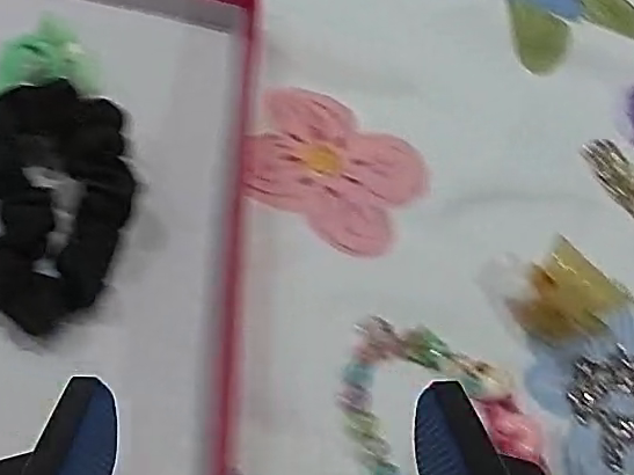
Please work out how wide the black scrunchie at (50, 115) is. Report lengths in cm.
4.3 cm
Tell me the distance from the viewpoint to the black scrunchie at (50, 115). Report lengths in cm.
23.7 cm
